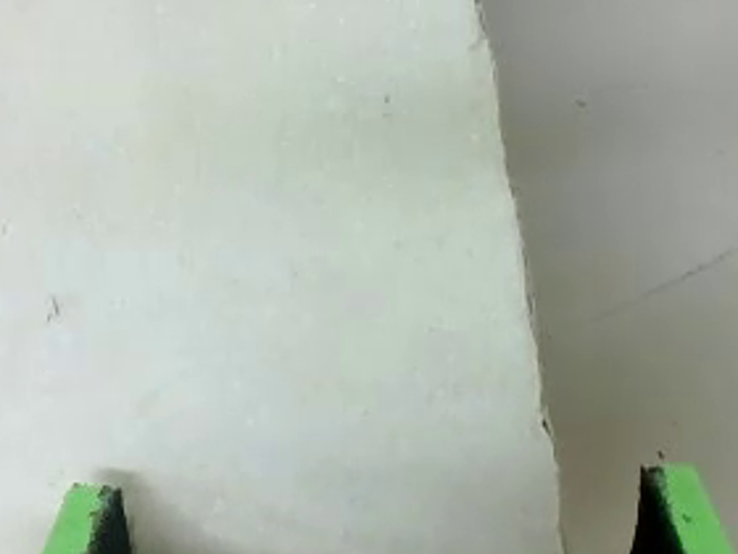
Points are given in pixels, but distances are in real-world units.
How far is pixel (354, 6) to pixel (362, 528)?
~75 millimeters
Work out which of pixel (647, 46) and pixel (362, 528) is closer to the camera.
pixel (362, 528)
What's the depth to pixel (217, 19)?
~137 millimeters
